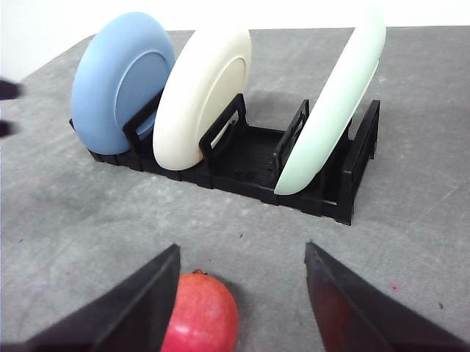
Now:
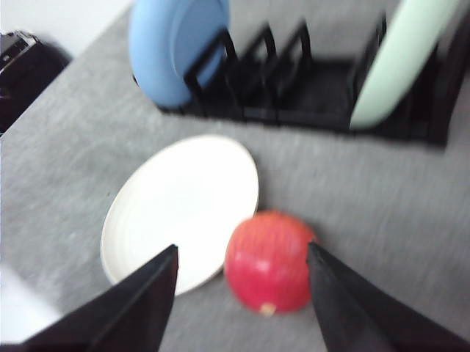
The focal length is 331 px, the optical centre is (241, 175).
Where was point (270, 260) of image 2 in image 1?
[189, 325]
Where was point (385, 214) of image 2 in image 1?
[299, 279]
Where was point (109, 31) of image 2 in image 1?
[48, 68]
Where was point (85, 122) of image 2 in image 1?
[6, 158]
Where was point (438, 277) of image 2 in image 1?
hidden
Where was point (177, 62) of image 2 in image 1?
[118, 114]
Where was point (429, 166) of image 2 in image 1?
[338, 236]
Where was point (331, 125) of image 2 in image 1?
[258, 190]
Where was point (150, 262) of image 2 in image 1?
on the gripper
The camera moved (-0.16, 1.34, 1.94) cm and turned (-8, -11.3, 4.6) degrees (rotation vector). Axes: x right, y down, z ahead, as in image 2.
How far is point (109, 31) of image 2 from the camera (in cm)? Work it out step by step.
Same point in image 1: (48, 68)
Lens distortion: small
Without the rotation = (48, 68) rotated by (8, 11.3, -4.6) degrees = (111, 40)
Disparity in y = 40 - 31 = 9 px, too small to triangulate
Estimated depth: about 87.4 cm
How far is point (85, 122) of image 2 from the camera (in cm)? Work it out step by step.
Same point in image 1: (6, 158)
Lens distortion: small
Without the rotation = (6, 158) rotated by (8, 11.3, -4.6) degrees = (89, 130)
Disparity in y = 130 - 122 = 8 px, too small to triangulate
Estimated depth: about 62.8 cm
